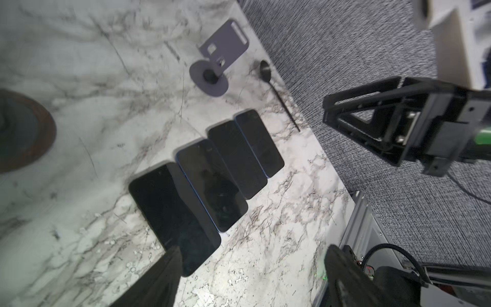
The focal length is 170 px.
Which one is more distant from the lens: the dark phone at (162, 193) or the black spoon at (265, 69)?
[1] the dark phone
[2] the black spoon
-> 2
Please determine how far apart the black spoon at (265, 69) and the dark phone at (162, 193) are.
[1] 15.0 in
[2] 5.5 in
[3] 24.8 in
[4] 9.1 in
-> 1
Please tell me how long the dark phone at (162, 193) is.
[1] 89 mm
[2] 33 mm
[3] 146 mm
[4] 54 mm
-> 3
